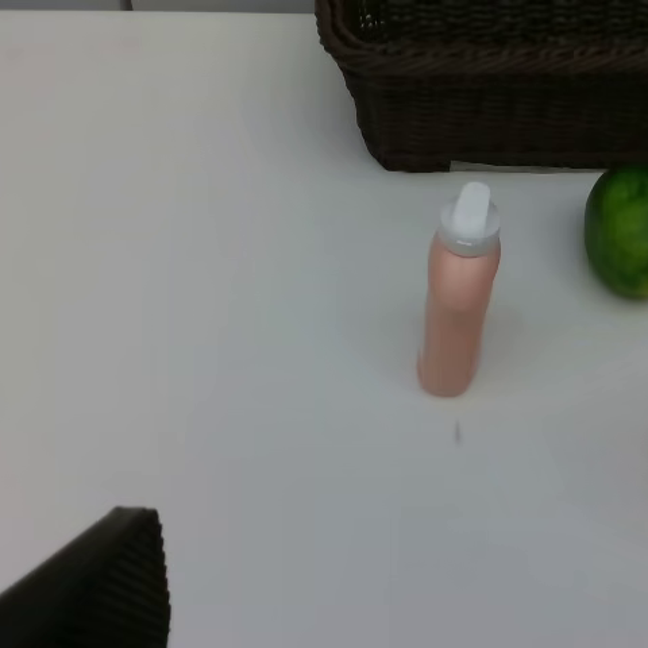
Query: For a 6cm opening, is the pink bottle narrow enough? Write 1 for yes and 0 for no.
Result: 1
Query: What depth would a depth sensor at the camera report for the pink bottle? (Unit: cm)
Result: 37.0cm.
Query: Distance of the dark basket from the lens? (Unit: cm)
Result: 48.0cm.
